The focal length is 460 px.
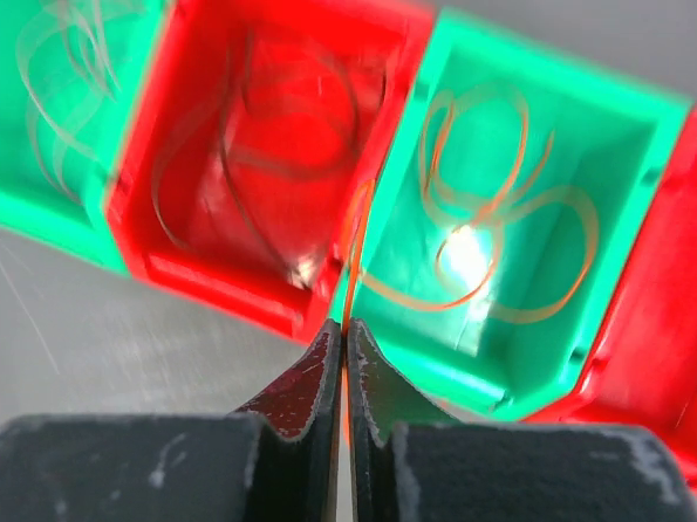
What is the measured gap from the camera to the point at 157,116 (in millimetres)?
224

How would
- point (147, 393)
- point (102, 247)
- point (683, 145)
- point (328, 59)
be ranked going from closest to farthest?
point (683, 145)
point (102, 247)
point (328, 59)
point (147, 393)

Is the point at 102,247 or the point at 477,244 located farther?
the point at 477,244

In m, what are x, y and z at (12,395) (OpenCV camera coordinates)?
(-0.235, 0.094, 0.321)

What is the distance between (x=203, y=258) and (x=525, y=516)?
27.1cm

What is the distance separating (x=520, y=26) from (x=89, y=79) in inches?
10.88

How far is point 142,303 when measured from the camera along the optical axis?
1.018ft

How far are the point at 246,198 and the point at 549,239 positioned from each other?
0.637ft

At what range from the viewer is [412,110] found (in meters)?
0.21

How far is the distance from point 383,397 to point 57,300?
0.31 meters

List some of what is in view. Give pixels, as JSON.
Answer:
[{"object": "thin orange cable", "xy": [355, 252]}]

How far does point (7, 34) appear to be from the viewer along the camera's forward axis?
0.879ft

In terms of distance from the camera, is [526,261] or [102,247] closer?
[102,247]

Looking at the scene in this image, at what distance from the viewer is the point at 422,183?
0.29m

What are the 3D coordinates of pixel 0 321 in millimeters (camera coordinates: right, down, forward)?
(-241, 42, 319)

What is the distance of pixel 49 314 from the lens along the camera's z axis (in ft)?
1.04

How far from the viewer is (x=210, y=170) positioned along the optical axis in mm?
297

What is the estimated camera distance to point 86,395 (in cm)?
31.7
